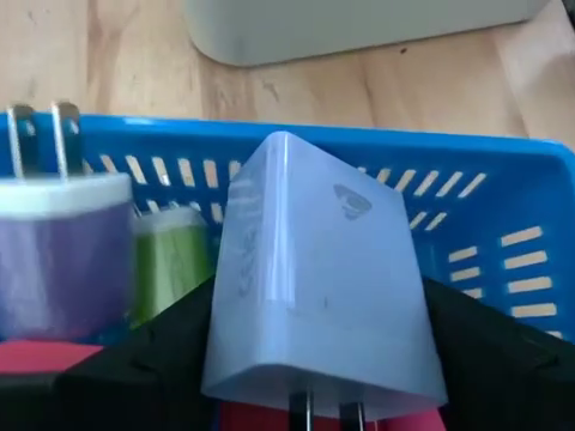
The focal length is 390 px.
**Question:** How far apart sideways are the gripper tips and the purple-and-white plug, and in what direction in inches?
**Answer:** About 2.4 inches to the left, I think.

**Question:** How far from the tips of my gripper is the pale blue charger block in inches?
**Answer:** 1.4 inches.

**Question:** Camera-to-purple-and-white plug range in inches?
**Answer:** Roughly 3.3 inches.

**Question:** by how far is the purple-and-white plug above or below the gripper axis in the wrist cam image
Report lengths in inches.
**Answer:** You need 0.8 inches up.

